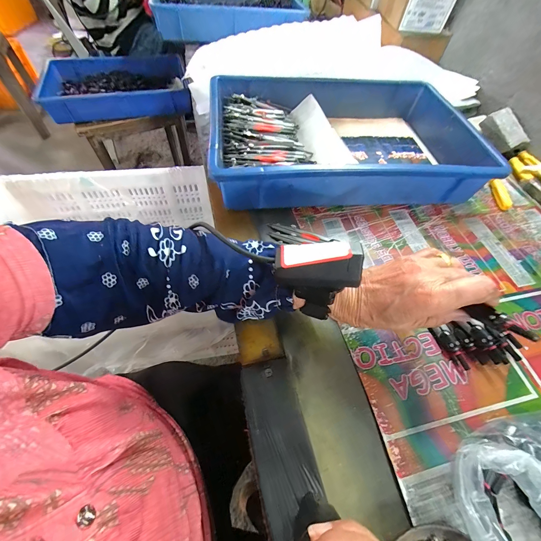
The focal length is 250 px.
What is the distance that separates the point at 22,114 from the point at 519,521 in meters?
2.20

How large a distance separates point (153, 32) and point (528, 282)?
1265mm

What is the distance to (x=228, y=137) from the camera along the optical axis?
15.39 inches

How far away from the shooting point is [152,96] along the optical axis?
743 millimetres

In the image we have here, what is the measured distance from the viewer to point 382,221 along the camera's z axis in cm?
38.8

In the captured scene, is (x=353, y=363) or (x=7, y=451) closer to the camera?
(x=7, y=451)

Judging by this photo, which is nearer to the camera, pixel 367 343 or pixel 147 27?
pixel 367 343

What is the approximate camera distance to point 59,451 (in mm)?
172

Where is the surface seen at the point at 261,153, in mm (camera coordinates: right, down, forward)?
(-14, -177, 380)

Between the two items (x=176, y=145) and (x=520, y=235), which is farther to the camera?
(x=176, y=145)

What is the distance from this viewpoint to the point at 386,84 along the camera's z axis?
49.4 cm

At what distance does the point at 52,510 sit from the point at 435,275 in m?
0.31

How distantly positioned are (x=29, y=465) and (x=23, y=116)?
78.15 inches

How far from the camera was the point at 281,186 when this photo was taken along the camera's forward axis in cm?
34.9

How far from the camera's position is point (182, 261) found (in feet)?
0.75

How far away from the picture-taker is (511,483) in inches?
8.76

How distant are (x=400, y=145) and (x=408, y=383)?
17.52 inches

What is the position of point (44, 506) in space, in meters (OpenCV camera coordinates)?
(-0.140, 0.146, 0.157)

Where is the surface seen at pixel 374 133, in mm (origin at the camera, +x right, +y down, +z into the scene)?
(212, -279, 516)

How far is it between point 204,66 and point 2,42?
55.38 inches

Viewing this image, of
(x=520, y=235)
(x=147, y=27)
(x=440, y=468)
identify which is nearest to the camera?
(x=440, y=468)

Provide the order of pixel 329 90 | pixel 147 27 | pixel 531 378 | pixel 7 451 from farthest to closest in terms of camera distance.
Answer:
pixel 147 27
pixel 329 90
pixel 531 378
pixel 7 451

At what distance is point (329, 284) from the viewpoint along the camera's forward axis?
20.4 centimetres
